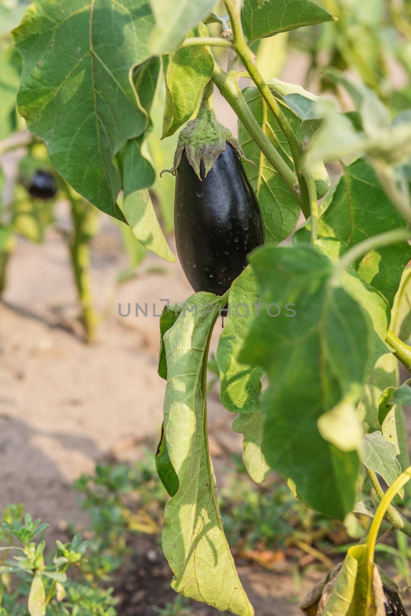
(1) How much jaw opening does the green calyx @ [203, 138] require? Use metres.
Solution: 0.066 m
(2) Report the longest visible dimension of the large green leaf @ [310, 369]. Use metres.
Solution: 0.170 m
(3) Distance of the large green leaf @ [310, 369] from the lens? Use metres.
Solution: 0.645 m
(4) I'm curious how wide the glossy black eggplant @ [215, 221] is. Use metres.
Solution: 0.075 m
